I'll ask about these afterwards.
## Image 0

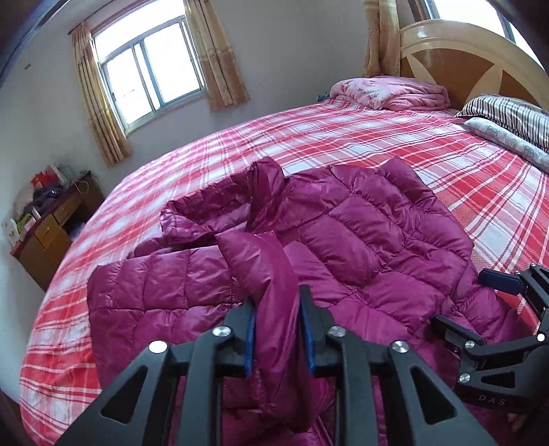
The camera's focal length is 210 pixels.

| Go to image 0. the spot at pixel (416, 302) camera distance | 0.13 meters |
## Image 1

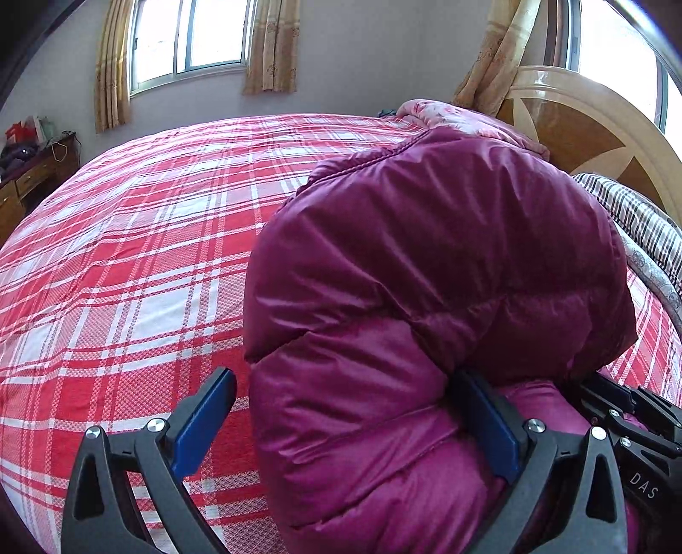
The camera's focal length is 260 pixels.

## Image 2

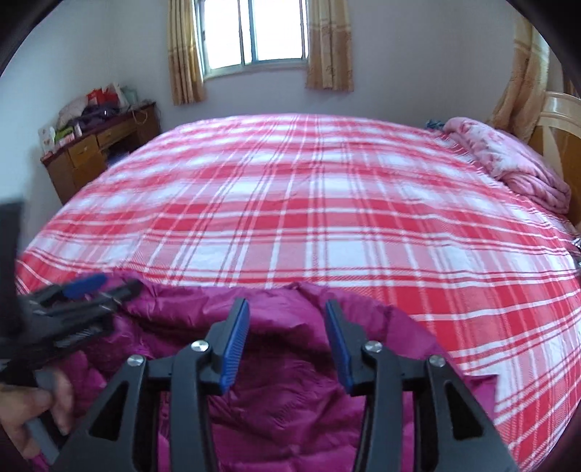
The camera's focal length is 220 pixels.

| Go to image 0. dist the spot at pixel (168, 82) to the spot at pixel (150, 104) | 0.28 meters |
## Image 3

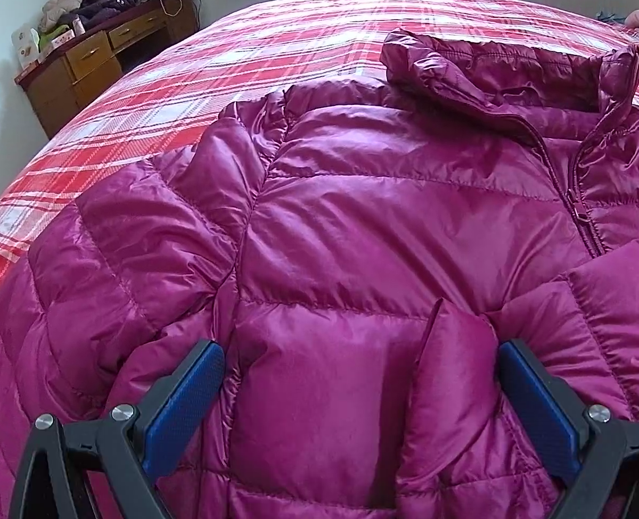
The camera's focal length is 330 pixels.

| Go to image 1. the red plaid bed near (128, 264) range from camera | 0.18 meters |
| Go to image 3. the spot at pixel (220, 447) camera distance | 0.09 meters |
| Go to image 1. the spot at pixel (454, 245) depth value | 0.09 meters |
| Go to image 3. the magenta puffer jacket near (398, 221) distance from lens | 0.12 meters |
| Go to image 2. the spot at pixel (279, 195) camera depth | 0.35 meters |
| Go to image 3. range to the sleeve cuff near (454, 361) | 0.09 meters |
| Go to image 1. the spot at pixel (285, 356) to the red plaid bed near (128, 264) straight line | 0.21 meters |
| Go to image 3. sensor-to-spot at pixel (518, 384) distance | 0.08 meters |
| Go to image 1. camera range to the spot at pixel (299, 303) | 0.09 meters |
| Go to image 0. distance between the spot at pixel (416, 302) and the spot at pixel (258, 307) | 0.12 meters |
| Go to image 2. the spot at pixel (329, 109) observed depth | 1.55 meters |
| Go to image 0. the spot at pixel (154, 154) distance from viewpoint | 1.77 meters |
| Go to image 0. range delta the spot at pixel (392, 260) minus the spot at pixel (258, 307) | 0.08 meters |
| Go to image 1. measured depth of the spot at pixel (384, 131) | 0.72 meters |
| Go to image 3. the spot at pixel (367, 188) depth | 0.13 meters |
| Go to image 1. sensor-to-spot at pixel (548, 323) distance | 0.08 meters |
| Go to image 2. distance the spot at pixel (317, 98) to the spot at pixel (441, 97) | 1.09 meters |
